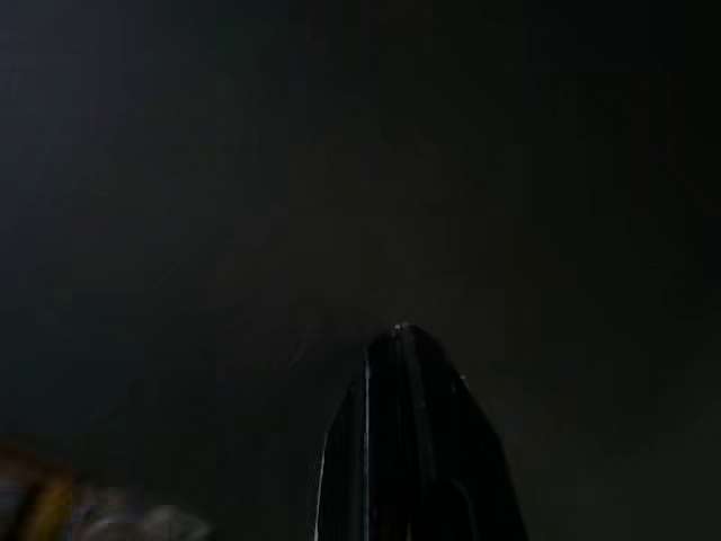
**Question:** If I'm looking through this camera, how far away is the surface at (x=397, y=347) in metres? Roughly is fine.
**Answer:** 0.09 m.

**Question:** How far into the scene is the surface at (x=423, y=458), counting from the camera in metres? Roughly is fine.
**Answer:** 0.07 m.

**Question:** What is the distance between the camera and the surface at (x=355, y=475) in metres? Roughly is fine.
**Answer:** The surface at (x=355, y=475) sits about 0.07 m away.

